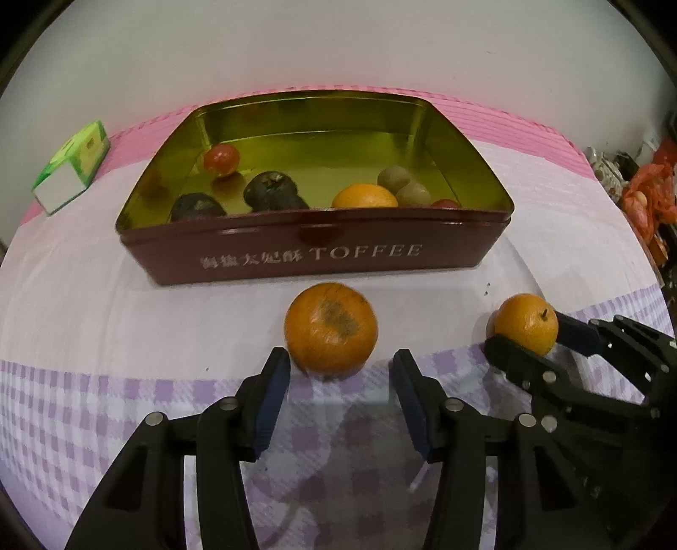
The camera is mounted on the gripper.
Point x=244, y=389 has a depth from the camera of 9 centimeters.
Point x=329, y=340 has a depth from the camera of 10 centimeters.
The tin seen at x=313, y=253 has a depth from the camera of 14 centimeters.
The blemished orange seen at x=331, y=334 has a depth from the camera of 10 centimeters.
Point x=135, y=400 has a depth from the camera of 10 centimeters.
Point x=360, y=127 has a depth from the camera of 24 centimeters.
